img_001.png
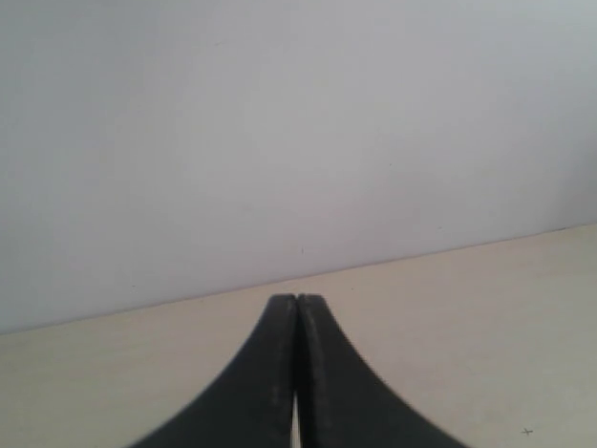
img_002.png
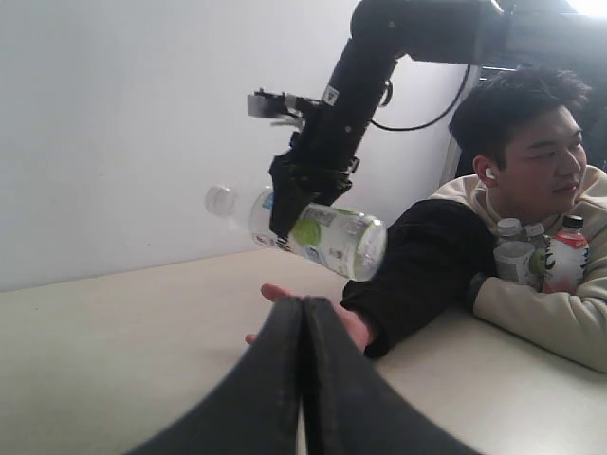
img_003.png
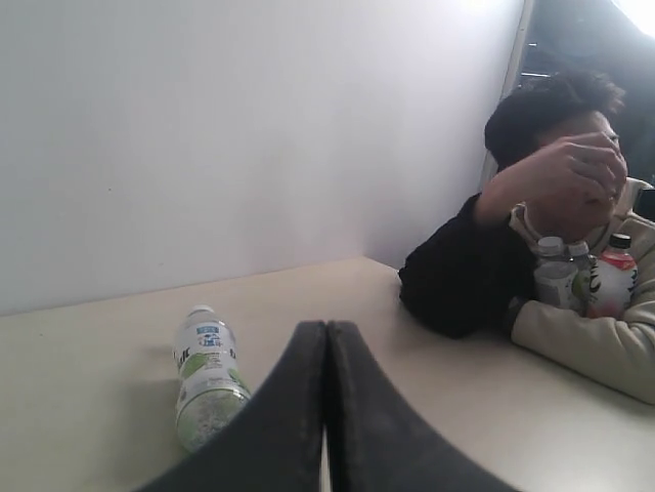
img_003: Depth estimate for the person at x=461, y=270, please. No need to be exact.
77 centimeters

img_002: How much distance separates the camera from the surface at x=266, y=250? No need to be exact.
102 centimeters

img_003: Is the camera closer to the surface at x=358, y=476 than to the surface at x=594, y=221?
yep

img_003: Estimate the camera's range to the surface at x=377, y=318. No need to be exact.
85 centimeters

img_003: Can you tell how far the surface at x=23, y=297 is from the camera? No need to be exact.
68 centimeters

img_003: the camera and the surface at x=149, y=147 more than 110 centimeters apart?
nope

